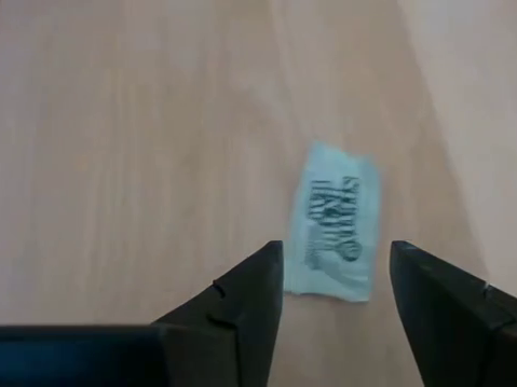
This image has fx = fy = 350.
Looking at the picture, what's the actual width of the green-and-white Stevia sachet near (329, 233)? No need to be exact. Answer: Probably around 3 cm.
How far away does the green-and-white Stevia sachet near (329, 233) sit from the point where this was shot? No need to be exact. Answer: Close to 13 cm.
